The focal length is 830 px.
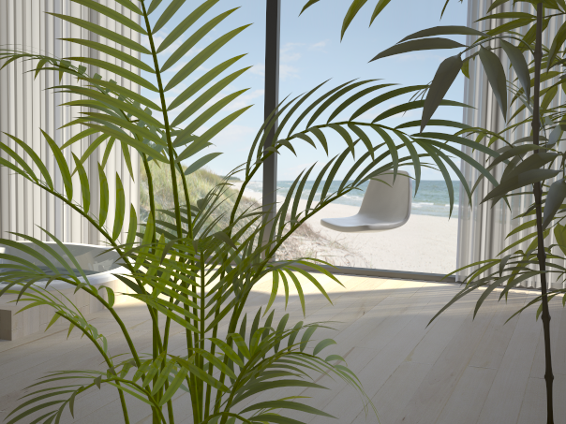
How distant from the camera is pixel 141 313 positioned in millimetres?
3945

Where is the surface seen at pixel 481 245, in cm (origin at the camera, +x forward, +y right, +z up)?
(473, 113, -19)

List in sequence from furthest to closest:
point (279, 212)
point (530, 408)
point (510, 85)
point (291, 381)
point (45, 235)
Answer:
point (45, 235) > point (510, 85) > point (530, 408) > point (279, 212) > point (291, 381)

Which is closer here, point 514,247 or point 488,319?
point 488,319

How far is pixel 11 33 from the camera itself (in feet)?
18.9

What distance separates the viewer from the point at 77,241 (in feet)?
18.7

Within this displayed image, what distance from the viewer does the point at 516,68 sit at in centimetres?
92

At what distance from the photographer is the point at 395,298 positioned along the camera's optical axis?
444 centimetres

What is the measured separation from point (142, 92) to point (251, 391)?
13.8 metres

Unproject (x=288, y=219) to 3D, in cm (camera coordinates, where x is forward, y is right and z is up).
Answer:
(1550, 10, -14)

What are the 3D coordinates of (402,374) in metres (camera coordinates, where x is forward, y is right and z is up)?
(3.02, 0.44, -0.59)

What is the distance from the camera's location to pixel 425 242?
15271 mm

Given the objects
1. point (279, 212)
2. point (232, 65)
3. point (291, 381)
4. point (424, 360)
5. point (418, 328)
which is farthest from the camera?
point (232, 65)

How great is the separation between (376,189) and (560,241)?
3.38 m

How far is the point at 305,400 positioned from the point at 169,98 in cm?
1260

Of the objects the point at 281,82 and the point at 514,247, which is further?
the point at 281,82

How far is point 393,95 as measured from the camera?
4.07ft

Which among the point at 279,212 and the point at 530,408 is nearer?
the point at 279,212

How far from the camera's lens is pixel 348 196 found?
50.6 ft

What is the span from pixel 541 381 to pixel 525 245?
1.81 m

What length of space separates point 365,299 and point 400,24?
11454 millimetres

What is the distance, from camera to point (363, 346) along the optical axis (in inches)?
134

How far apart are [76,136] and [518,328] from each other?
268cm
